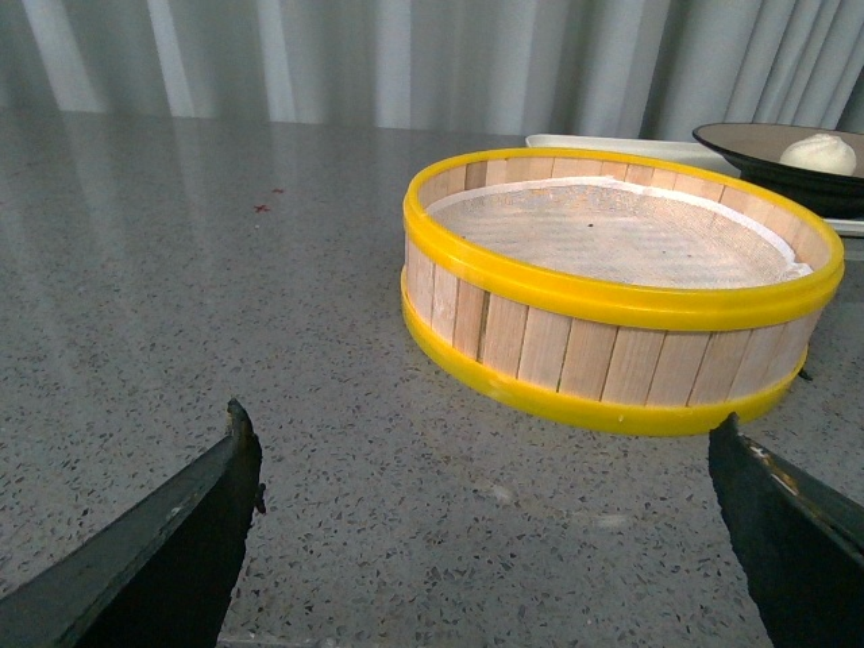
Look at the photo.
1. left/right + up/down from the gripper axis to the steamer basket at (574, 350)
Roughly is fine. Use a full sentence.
The in-plane displacement from the gripper axis to the steamer basket at (574, 350) amounts to 5 cm to the right and 4 cm down.
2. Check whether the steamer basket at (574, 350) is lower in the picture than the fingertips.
No.
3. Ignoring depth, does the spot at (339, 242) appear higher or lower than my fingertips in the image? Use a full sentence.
The spot at (339, 242) is higher in the image.
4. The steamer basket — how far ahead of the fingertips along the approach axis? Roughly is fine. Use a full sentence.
Projected onto the approach axis, the distance from the fingertips to the steamer basket comes to 10 cm.
